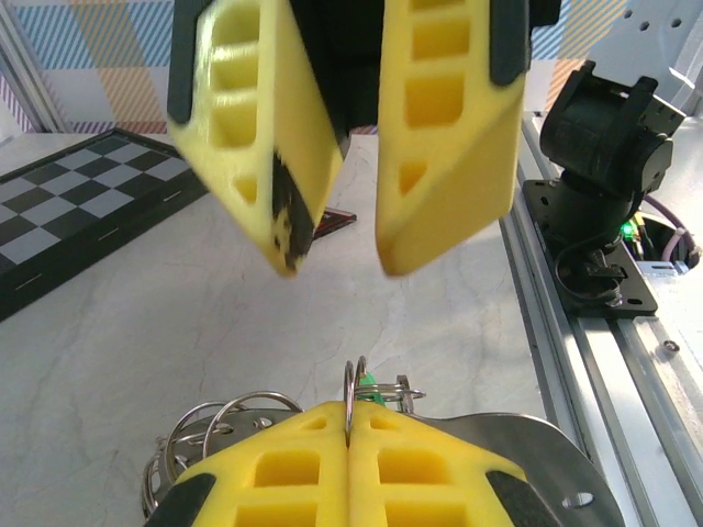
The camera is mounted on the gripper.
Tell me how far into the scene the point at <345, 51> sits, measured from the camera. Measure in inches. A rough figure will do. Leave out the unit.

5

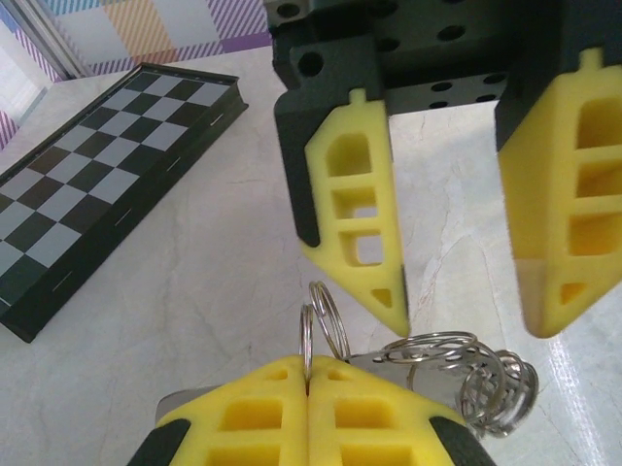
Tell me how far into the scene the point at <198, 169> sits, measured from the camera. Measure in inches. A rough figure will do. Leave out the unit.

17

